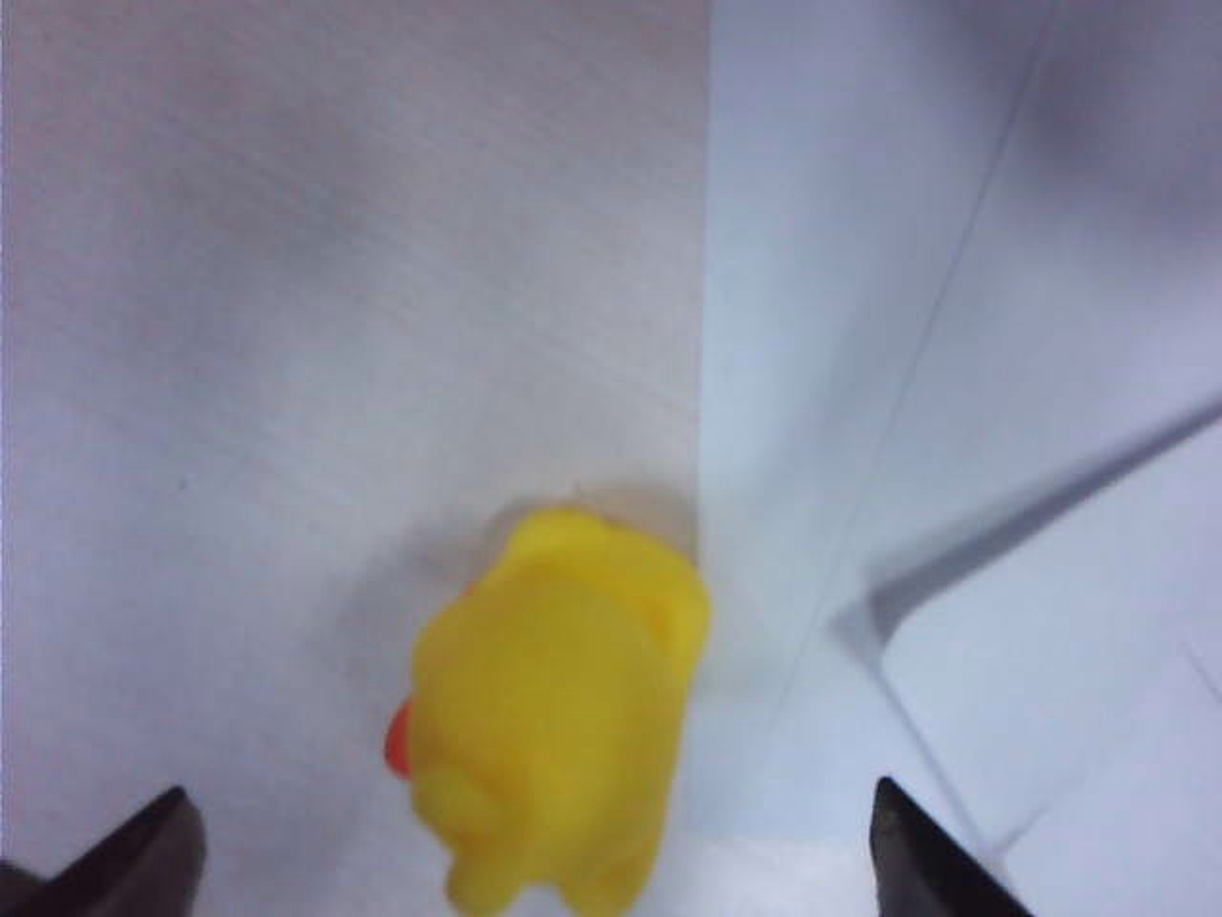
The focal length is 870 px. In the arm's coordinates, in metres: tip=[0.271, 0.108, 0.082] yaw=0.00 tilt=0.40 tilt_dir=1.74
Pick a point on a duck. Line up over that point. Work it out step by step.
Duck: at (552, 734)
Going straight down, the gripper lands at: (540, 793)
Error right in the image ≈ 0.001 m
Error up in the image ≈ 0.006 m
Image right, in the arm's axes = (cos(yaw), sin(yaw)) = (cos(0.00), sin(0.00)) = (1.000, 0.000)
Image up, in the arm's axes = (-sin(yaw), cos(yaw)) = (0.000, 1.000)
Move = error right × image right + error up × image up = 0.001 × (1.000, 0.000) + 0.006 × (0.000, 1.000) = (0.001, 0.006) m
Goal = tip + move = (0.271, 0.108) + (0.001, 0.006) = (0.272, 0.114) m
Length of the move = √(0.001² + 0.006²) = 0.006 m
Lined up to begin with (within 0.02 m)? 0.006 < 0.02, so yes
